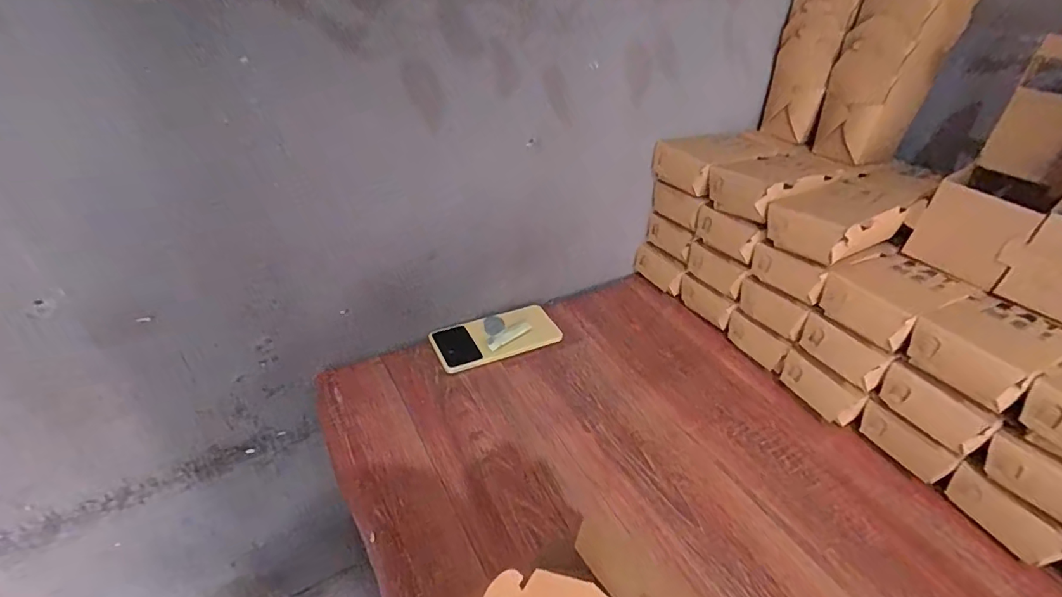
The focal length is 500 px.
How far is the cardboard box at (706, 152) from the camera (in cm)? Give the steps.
Edge pixels: (651, 165), (786, 152)
True span across the view ≈ 18.9 cm
Span in pixels = √((786 − 651)² + (165 − 152)²) = 136 px
Distance = focal length × true span ÷ span in pixels = 500 × 18.9 ÷ 136 = 69.5 cm
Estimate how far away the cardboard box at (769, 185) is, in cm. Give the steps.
Edge pixels: (708, 191), (846, 171)
True span across the view ≈ 18.0 cm
Span in pixels = √((846 − 708)² + (191 − 171)²) = 139 px
Distance = focal length × true span ÷ span in pixels = 500 × 18.0 ÷ 139 = 64.7 cm
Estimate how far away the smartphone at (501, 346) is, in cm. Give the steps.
Edge pixels: (435, 354), (554, 321)
True span across the view ≈ 15.9 cm
Span in pixels = √((554 − 435)² + (354 − 321)²) = 123 px
Distance = focal length × true span ÷ span in pixels = 500 × 15.9 ÷ 123 = 64.6 cm
